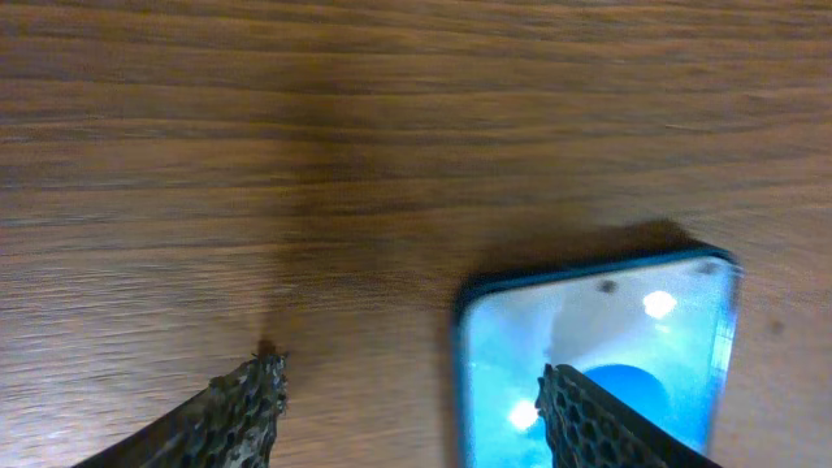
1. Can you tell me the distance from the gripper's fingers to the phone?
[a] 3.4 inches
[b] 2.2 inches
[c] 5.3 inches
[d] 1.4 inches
b
